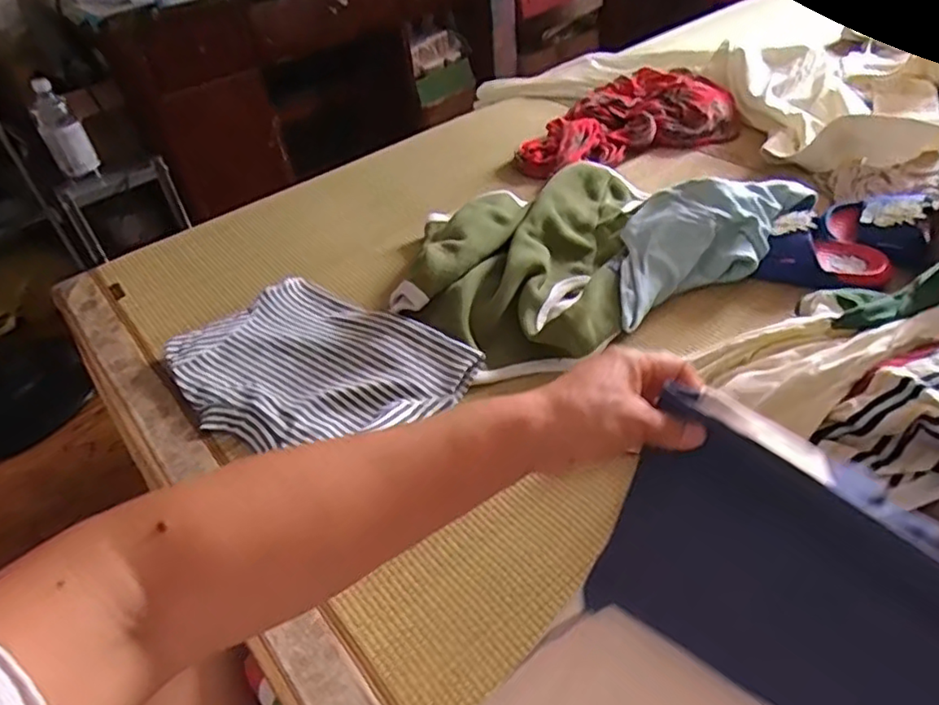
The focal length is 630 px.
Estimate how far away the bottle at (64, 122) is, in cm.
135.3
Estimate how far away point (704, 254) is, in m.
0.684
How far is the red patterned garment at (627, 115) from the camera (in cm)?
102.9
